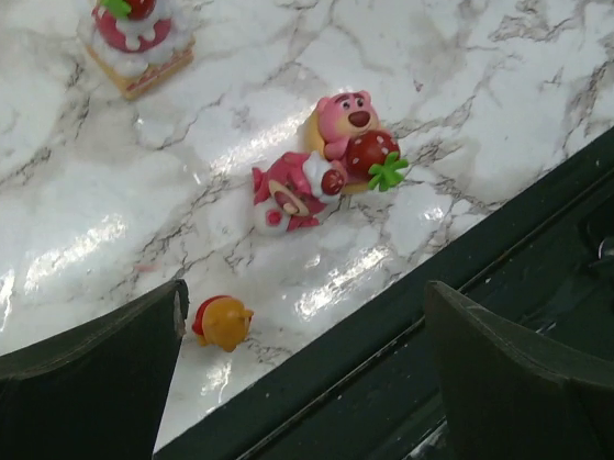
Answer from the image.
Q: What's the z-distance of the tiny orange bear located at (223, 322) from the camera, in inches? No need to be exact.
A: 8 inches
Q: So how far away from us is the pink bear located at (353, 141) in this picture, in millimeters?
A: 242 millimeters
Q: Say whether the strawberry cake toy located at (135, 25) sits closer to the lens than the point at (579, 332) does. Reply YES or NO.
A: YES
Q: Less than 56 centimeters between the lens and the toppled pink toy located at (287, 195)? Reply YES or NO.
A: YES
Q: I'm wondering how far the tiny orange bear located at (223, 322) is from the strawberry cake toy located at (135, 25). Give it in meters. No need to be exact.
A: 0.15 meters
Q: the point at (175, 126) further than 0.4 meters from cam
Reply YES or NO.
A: NO
